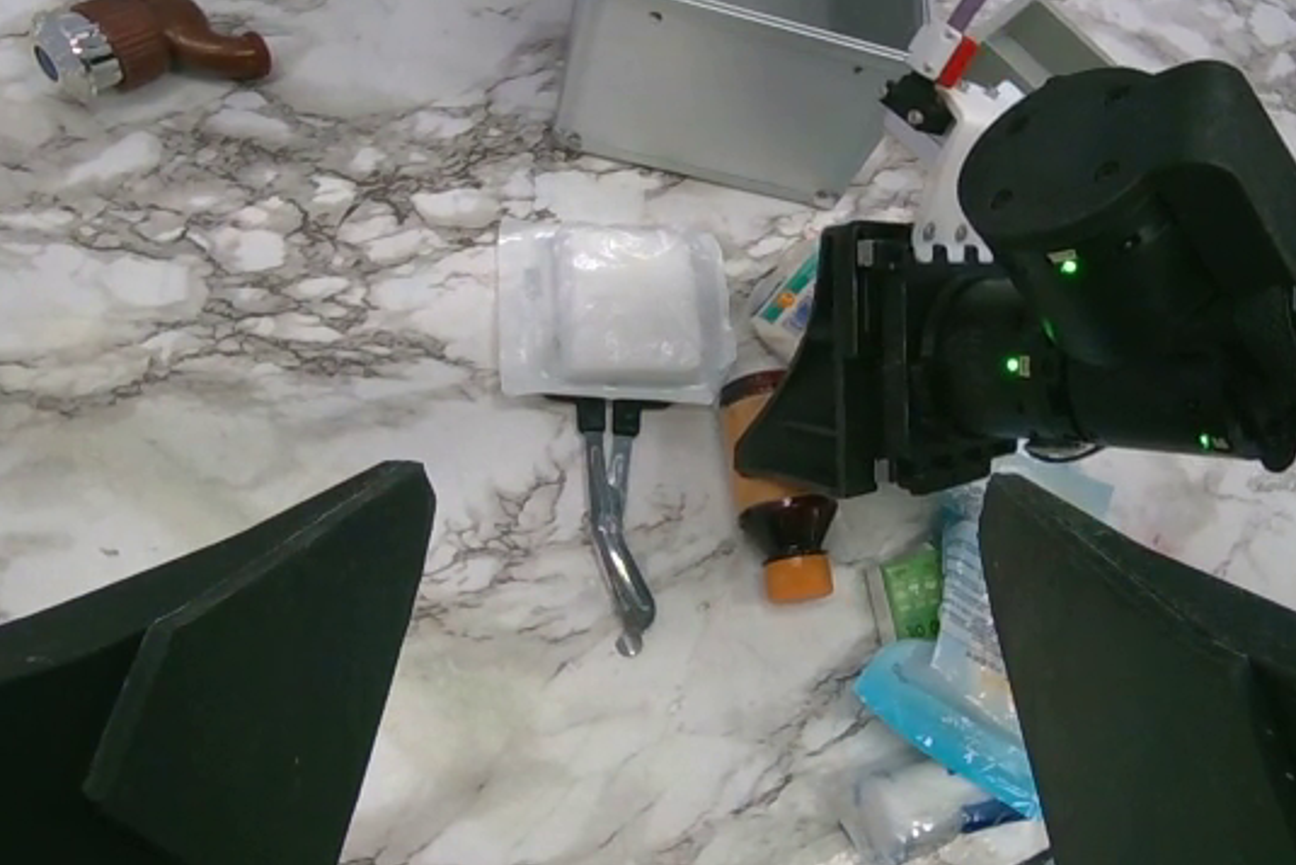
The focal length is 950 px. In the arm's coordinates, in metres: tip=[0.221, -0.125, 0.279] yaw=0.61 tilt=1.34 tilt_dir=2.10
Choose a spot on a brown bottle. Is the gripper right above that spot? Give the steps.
Brown bottle: pixel (786, 522)
Going straight down, the gripper lands at: (522, 703)
Gap right in the picture ≈ 0.104 m
Gap up in the picture ≈ 0.076 m
Picture right, in the arm's axes = (cos(yaw), sin(yaw)) = (cos(0.61), sin(0.61)) = (0.820, 0.573)
Picture up, in the arm's axes = (-sin(yaw), cos(yaw)) = (-0.573, 0.820)
Move = gap right × picture right + gap up × picture up = 0.104 × (0.820, 0.573) + 0.076 × (-0.573, 0.820) = (0.042, 0.122) m
New position = tip + move = (0.221, -0.125) + (0.042, 0.122) = (0.263, -0.003) m
Length of the move = √(0.042² + 0.122²) = 0.129 m
Lined up (within 0.02 m)? 0.129 ≥ 0.02, so no
